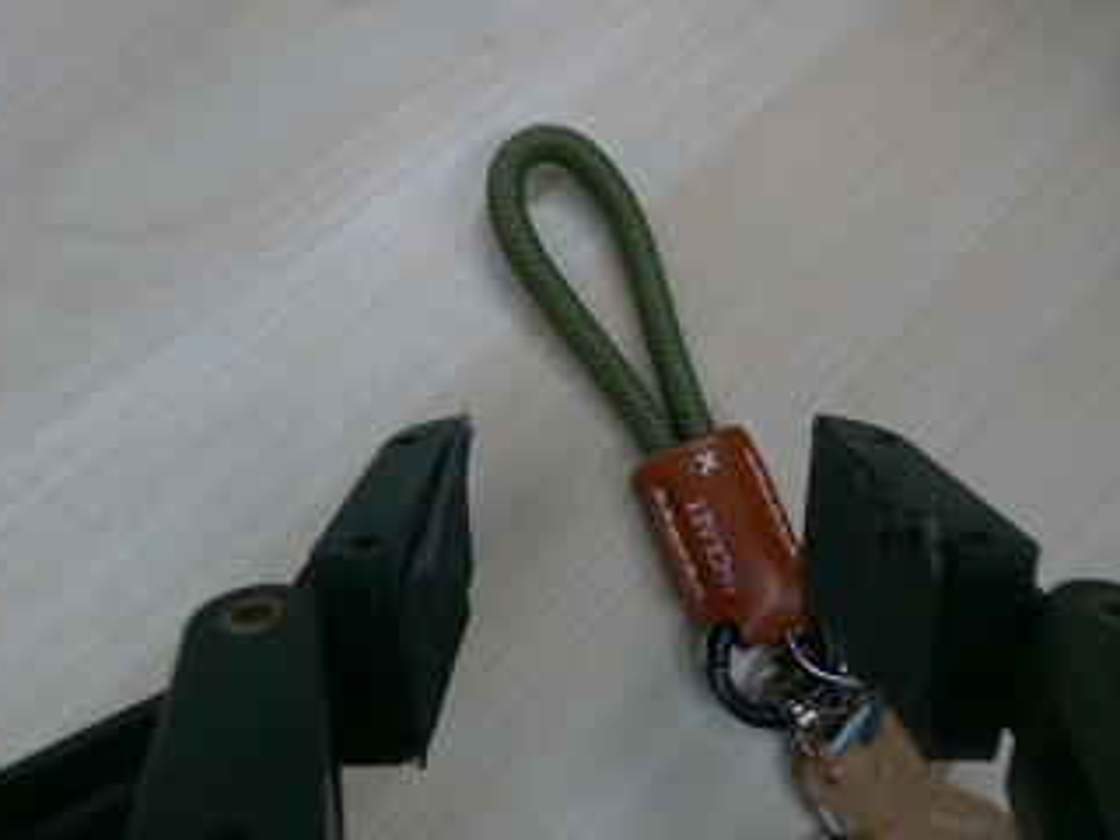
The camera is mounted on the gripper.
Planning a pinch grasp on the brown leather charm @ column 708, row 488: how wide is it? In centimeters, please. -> 2.3 centimeters
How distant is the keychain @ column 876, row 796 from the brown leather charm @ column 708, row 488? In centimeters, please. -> 6.9 centimeters
